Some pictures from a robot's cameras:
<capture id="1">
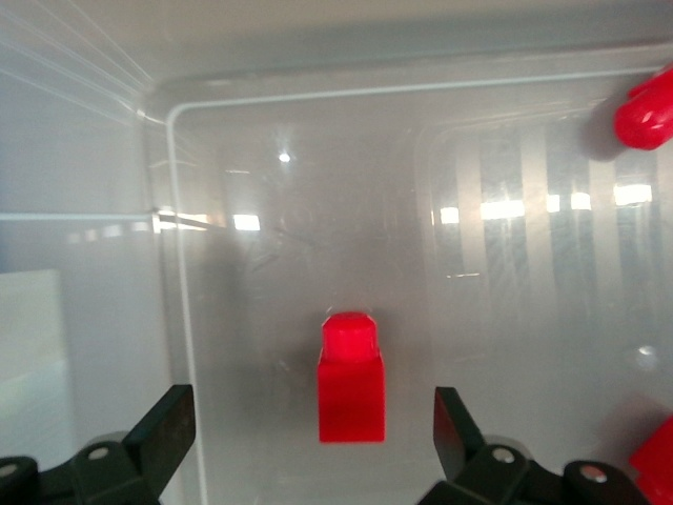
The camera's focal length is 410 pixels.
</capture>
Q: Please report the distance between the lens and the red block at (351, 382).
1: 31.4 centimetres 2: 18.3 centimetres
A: 2
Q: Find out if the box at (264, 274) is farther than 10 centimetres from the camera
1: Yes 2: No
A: 1
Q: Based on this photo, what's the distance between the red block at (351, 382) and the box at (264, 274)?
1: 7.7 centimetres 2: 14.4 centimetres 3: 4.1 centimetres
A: 1
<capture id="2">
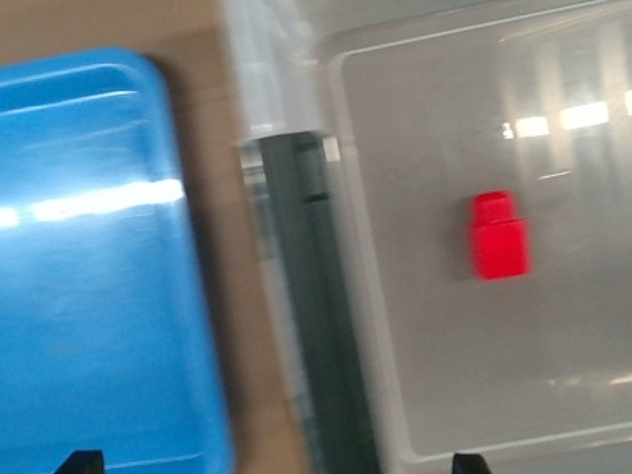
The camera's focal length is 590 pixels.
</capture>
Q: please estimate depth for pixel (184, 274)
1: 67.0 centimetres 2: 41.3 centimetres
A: 2
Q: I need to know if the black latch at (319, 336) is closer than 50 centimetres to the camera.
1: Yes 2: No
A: 1
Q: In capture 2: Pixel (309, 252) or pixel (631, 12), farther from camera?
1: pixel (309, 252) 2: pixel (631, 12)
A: 2
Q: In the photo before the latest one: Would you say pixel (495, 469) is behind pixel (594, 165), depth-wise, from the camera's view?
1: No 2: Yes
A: 1
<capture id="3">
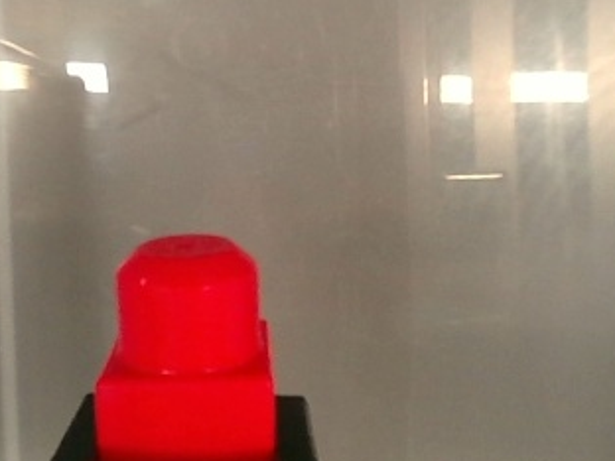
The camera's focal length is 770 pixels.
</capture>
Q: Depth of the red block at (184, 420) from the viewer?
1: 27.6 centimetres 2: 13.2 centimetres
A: 2
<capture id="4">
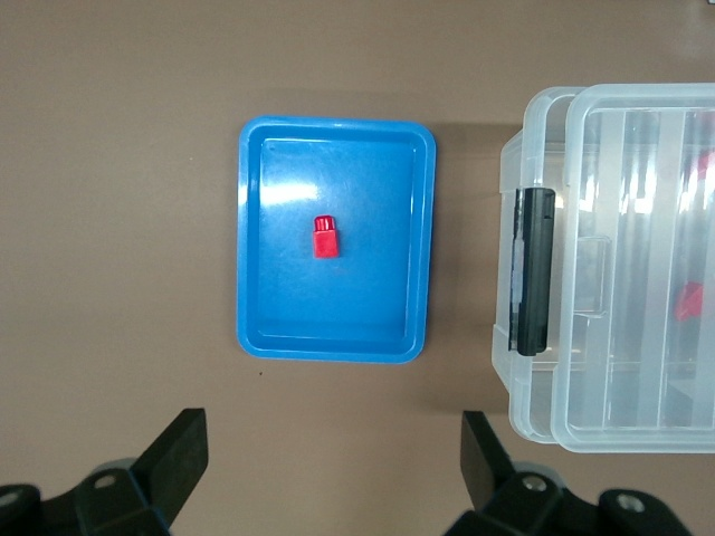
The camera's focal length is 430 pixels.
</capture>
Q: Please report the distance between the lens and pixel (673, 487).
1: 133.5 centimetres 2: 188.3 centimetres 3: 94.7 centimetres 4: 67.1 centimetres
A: 4
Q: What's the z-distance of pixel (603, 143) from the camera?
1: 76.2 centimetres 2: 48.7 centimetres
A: 2
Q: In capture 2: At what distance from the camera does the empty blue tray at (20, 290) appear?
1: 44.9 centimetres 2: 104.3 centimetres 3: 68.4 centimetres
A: 1
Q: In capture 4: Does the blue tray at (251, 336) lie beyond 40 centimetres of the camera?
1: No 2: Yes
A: 2
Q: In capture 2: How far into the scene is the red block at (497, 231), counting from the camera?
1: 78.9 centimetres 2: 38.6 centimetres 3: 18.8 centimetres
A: 2
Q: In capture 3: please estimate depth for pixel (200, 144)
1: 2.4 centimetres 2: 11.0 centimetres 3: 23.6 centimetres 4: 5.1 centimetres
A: 3
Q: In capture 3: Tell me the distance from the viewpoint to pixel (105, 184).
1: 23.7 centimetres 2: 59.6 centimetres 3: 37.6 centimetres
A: 1
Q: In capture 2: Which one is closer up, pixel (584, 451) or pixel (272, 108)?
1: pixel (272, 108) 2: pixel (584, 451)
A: 1
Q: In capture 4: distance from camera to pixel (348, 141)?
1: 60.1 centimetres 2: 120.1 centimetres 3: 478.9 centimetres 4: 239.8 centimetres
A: 1
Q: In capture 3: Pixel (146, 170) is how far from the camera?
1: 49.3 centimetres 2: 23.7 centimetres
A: 2
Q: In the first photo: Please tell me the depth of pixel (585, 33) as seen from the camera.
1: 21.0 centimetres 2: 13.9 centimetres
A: 1
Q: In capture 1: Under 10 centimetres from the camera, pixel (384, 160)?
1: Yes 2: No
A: 2
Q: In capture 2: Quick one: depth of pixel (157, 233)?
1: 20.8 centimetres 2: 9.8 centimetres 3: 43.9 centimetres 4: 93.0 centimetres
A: 3
